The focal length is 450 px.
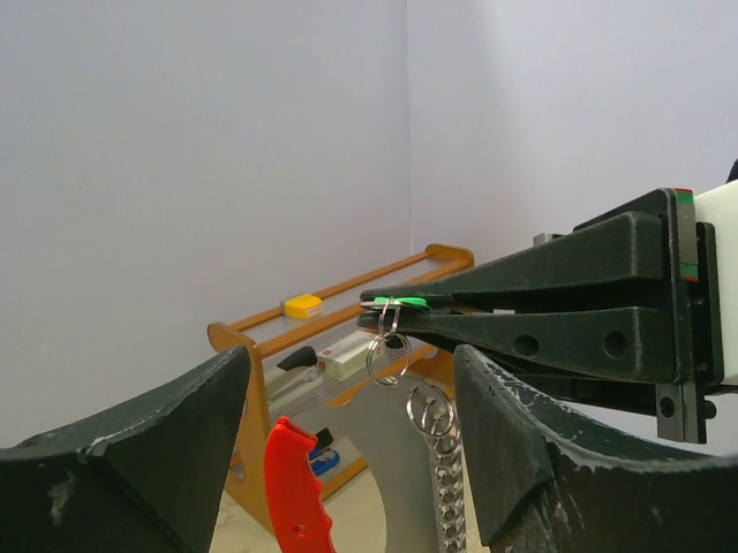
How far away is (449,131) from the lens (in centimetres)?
88.7

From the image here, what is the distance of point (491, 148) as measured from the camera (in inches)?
32.92

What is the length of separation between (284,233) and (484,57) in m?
0.48

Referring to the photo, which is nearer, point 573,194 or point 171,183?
point 171,183

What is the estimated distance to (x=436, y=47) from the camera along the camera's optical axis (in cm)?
86.3

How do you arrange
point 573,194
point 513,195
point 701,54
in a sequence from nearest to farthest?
point 701,54 < point 573,194 < point 513,195

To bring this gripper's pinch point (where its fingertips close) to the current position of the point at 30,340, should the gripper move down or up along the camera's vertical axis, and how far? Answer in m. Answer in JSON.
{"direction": "down", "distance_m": 0.047}

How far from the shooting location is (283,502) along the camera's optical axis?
0.683 ft

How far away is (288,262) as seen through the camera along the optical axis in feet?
2.57

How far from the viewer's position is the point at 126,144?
562 millimetres

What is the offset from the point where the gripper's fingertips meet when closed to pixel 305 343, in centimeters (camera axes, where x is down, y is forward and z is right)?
(8.1, 59.9, -10.8)

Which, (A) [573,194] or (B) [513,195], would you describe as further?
(B) [513,195]

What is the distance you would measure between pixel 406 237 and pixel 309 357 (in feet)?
1.36

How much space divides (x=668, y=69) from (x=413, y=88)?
456 mm

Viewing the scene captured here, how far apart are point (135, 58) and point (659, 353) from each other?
64.1cm

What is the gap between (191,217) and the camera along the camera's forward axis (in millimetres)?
644

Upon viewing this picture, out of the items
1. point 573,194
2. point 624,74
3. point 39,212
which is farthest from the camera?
point 573,194

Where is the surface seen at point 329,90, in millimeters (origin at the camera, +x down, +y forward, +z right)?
(-332, 780, -79)

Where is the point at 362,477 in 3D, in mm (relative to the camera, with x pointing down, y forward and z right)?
(321, 727, -20)

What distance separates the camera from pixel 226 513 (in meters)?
0.67

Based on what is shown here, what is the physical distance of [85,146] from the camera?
1.743 ft

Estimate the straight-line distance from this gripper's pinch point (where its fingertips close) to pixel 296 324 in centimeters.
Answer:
47.3

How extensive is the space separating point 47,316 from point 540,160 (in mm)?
770

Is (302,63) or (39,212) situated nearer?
(39,212)

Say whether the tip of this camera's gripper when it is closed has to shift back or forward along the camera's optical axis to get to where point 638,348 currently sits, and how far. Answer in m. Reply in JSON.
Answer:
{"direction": "back", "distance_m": 0.020}

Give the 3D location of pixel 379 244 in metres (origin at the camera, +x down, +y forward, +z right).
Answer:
(-0.075, 0.950, 0.011)

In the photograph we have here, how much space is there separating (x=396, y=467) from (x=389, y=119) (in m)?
0.81
